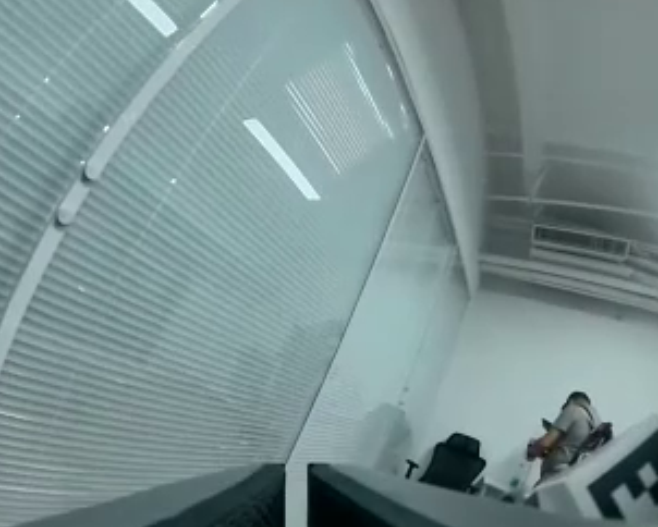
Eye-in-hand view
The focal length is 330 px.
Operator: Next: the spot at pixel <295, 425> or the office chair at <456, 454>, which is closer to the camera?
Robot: spot at pixel <295, 425>
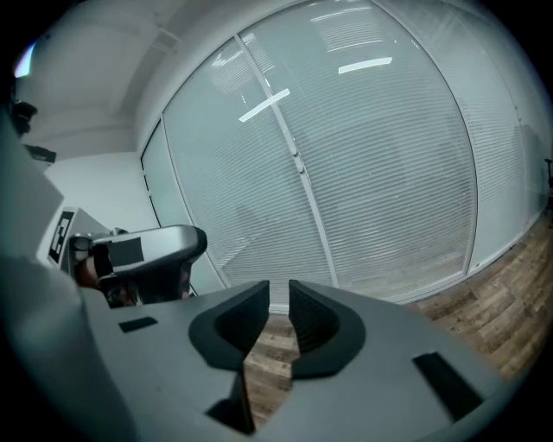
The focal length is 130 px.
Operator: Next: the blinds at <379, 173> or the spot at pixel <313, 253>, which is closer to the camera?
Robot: blinds at <379, 173>
